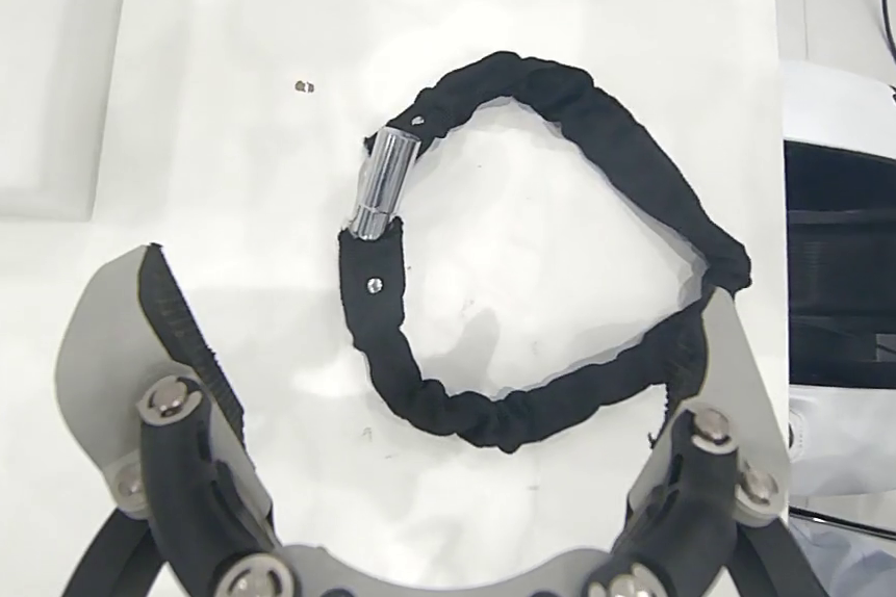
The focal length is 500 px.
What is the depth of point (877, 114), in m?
0.68
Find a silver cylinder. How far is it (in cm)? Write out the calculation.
Pixel: (392, 151)
Edges: (359, 239), (401, 131)
Size in the image = √((401 - 359)² + (239 - 131)²) = 116 px
Actual size ≈ 5.0 cm
Depth = focal length · actual size / size in the image = 500 · 5.0 / 116 = 21.6 cm
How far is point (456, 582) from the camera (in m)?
0.23
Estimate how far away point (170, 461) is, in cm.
7.2
